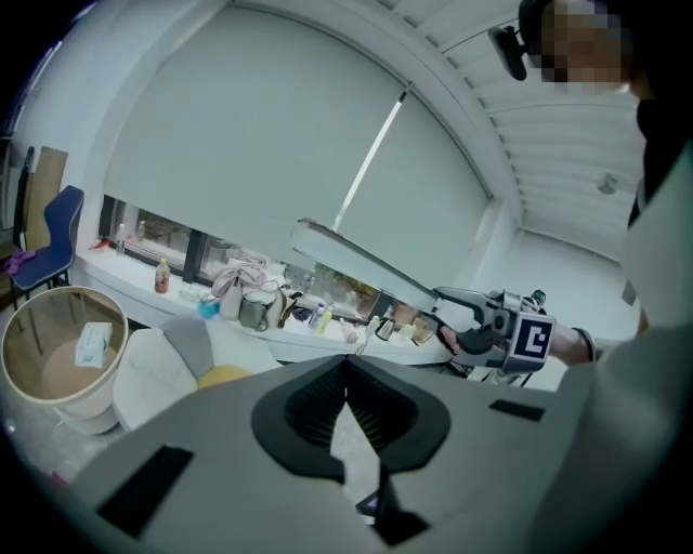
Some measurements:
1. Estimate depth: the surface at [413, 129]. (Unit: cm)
105.9
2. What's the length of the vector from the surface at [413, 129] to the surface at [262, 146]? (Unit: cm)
120.8
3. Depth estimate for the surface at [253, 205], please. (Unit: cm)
86.4
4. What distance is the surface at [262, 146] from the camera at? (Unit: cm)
76.1
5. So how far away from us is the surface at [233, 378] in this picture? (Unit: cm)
66.1
